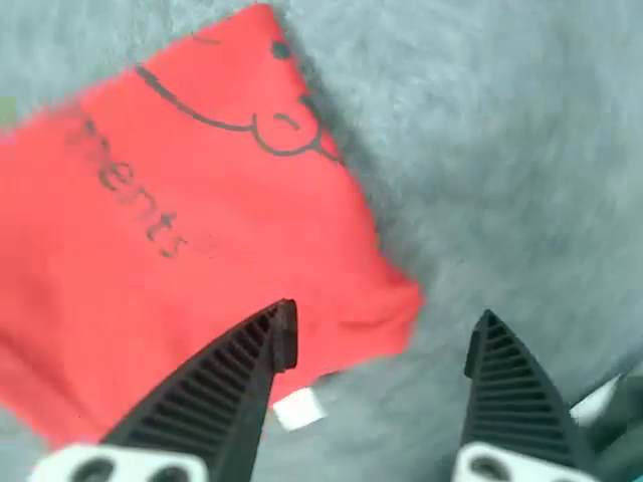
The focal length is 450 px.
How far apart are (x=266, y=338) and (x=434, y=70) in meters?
0.14

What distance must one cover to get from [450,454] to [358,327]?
82 mm

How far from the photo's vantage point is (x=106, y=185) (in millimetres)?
189

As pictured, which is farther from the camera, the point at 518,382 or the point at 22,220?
the point at 22,220

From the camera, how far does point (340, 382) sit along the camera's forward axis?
0.697 feet

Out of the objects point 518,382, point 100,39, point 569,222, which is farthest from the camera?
point 569,222

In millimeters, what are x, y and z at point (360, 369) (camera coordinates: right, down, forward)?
(14, 60, 212)

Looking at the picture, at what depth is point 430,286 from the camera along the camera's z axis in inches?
8.25

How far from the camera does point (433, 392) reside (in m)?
0.22

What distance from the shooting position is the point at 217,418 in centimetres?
8.6

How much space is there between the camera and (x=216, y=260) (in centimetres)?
19.6

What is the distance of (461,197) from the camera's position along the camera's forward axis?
0.20 meters

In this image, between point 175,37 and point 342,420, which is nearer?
point 175,37

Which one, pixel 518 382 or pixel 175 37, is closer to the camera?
pixel 518 382

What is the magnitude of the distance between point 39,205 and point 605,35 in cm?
25.4

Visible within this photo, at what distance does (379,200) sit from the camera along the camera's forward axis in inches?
8.00

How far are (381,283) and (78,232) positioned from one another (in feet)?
0.42

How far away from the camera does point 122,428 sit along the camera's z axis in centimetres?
8.0

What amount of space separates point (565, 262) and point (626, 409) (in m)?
0.07

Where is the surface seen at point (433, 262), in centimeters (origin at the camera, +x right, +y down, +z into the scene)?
(4.7, 1.0, 20.8)

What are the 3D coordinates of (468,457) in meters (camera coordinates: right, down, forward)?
(0.022, 0.034, 0.072)

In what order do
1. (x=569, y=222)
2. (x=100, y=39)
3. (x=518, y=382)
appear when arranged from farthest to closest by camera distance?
(x=569, y=222)
(x=100, y=39)
(x=518, y=382)

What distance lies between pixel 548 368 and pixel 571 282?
0.04 metres
